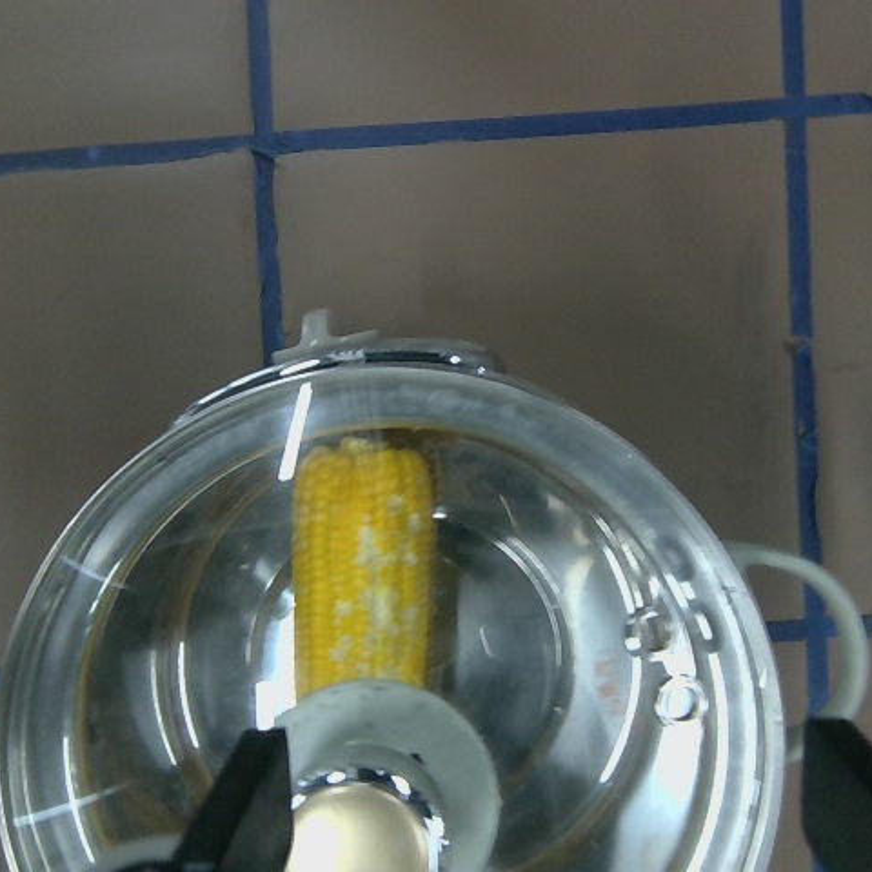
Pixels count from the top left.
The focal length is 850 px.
Should the hand be moved left or right to match up with the lid at pixel column 424, row 525? Use a full sentence.
Horizontally, the lid at pixel column 424, row 525 is offset from the gripper to the left.
Estimate the distance from the camera to the lid at pixel column 424, row 525. I need it in mm. Use a full sentence.
Relative to the camera, the lid at pixel column 424, row 525 sits at a depth of 310 millimeters.
I'm the arm. In my wrist camera, how far is the lid at pixel column 424, row 525 above or below where I'm pointing? I need it in mm. Use a full sentence.
Aligning the fingers with the lid at pixel column 424, row 525, as seen in the wrist camera, takes a vertical move of 8 millimeters up.
